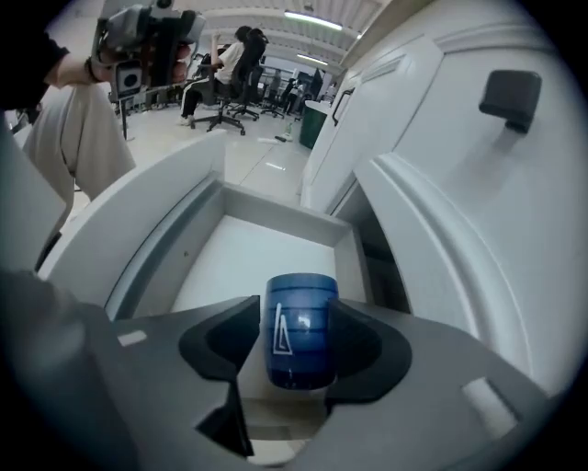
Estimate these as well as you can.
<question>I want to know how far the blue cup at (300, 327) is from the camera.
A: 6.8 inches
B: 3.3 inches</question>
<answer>B</answer>
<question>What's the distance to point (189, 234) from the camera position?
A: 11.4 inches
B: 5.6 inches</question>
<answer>B</answer>
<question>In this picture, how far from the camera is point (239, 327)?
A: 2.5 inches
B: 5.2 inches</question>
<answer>A</answer>
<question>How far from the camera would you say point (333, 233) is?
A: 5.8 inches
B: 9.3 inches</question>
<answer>B</answer>
